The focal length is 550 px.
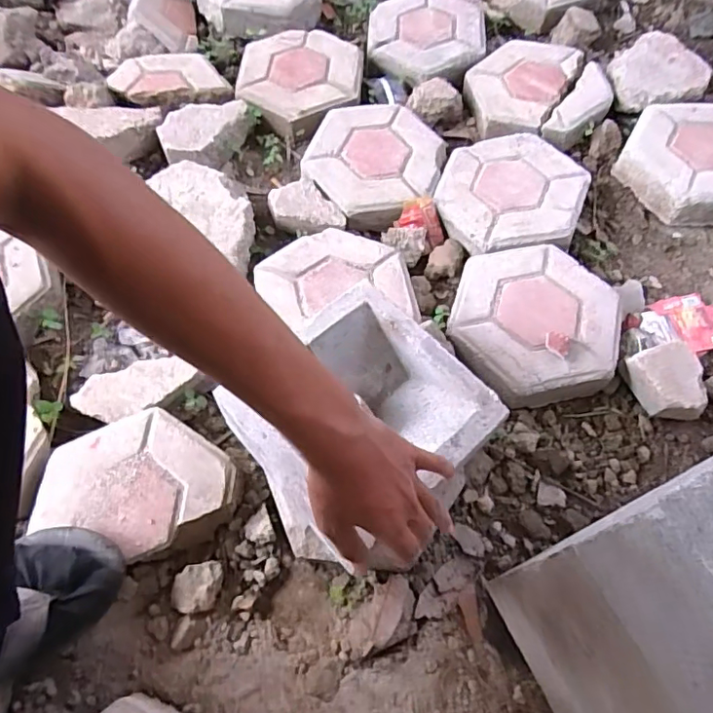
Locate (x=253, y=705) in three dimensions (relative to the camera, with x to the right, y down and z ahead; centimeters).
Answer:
(-9.6, 32.2, 52.3)

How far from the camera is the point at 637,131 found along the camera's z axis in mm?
821

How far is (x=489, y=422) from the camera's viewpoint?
1.673 feet

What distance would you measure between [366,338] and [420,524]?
201 millimetres

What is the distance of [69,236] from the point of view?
0.264 meters

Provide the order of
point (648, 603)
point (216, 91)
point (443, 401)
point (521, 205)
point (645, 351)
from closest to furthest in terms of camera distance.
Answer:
point (648, 603) < point (443, 401) < point (645, 351) < point (521, 205) < point (216, 91)

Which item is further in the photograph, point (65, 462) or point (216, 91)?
point (216, 91)

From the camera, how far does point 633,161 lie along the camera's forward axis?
0.801m

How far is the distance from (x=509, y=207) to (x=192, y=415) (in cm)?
50.7

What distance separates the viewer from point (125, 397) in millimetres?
632

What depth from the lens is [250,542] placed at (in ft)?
1.936

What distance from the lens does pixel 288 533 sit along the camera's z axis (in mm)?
567

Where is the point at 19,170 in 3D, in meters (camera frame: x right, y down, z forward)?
(-0.148, -0.082, 0.234)

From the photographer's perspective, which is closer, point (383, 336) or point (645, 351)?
point (383, 336)

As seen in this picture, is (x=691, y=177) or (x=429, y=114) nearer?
(x=691, y=177)

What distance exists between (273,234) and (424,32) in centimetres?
46.6

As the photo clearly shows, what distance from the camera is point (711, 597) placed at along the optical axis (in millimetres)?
216

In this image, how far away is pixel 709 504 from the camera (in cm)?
19.5

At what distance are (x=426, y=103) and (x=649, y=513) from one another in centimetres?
77.7

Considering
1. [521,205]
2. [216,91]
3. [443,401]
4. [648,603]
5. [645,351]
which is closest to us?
[648,603]

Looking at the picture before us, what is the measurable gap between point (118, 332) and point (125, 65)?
0.468 metres

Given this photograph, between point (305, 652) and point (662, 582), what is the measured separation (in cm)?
40.1

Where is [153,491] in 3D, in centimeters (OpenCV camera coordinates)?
(-21.0, 13.8, 56.8)
